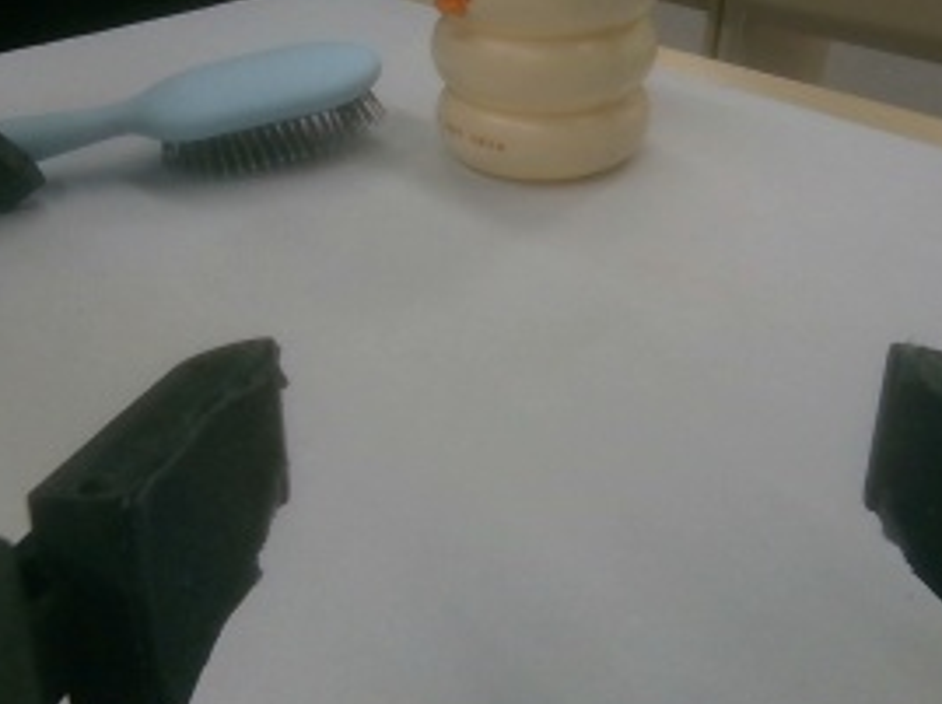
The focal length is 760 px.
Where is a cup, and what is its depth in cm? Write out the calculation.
Location: (548, 47)
Edges: (432, 47), (656, 47)
Size in pixels = 656 − 432 = 224 px
True size ≈ 9.9 cm
Depth = focal length × true size / size in pixels = 760 × 9.9 / 224 = 33.6 cm
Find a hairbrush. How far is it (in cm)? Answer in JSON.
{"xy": [239, 106], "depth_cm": 34.8}
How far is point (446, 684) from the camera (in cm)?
16.8
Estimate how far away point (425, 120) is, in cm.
41.1
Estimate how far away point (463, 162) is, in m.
0.36
